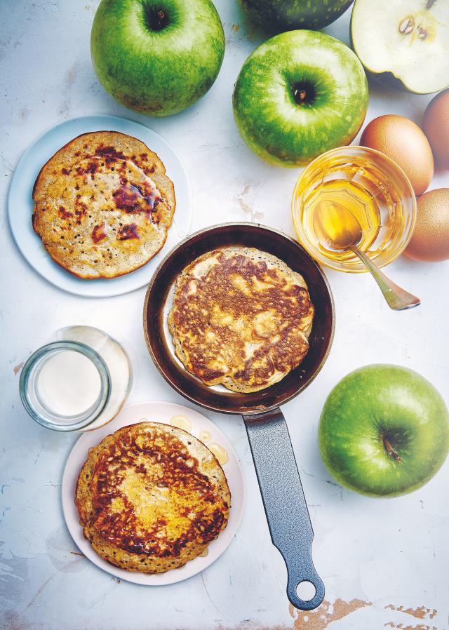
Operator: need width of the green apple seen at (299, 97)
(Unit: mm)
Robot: I'd say 81 millimetres.
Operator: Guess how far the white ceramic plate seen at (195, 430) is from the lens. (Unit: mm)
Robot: I'd say 411 millimetres.
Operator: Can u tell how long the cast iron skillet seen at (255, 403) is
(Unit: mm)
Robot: I'd put the cast iron skillet seen at (255, 403) at 246 millimetres.
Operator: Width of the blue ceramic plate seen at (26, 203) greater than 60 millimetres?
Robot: yes
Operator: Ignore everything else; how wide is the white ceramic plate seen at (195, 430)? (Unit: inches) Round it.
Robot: Best guess: 5 inches.
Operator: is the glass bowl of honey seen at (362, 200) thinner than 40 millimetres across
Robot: no
